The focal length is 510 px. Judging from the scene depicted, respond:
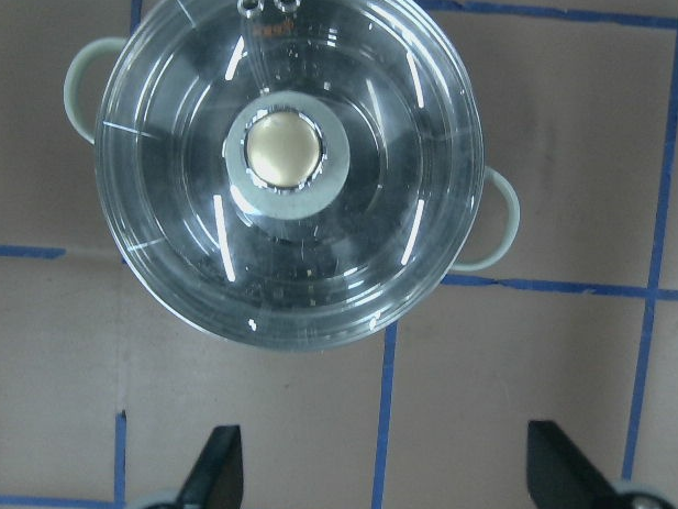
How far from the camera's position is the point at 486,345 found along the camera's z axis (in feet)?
1.559

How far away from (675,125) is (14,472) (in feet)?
2.273

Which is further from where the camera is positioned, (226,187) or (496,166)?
(496,166)

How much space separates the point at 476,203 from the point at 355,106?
140 millimetres

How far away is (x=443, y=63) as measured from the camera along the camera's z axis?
0.326 meters

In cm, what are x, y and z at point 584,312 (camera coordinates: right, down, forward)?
(22.7, 5.4, 47.2)

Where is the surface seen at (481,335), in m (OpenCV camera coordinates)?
(0.133, 0.076, 0.474)

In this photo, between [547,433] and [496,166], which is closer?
[547,433]

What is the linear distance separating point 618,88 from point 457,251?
253 mm

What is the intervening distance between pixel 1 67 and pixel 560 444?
522 millimetres

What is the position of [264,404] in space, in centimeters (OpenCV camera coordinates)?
(-7.0, 14.0, 48.1)

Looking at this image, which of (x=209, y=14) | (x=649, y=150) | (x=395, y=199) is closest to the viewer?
(x=209, y=14)

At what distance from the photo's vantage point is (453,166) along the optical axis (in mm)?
336

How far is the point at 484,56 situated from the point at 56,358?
1.558 feet

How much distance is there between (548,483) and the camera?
0.431 feet

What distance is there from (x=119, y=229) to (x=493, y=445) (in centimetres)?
38.3

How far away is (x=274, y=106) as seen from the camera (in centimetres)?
26.8

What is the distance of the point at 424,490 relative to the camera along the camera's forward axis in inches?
19.27

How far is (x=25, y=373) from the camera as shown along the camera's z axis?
47.8 cm

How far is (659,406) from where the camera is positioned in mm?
482

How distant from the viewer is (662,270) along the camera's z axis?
46.8cm

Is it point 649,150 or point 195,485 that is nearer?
point 195,485

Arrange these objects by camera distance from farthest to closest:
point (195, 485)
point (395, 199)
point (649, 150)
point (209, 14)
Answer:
point (649, 150)
point (395, 199)
point (209, 14)
point (195, 485)
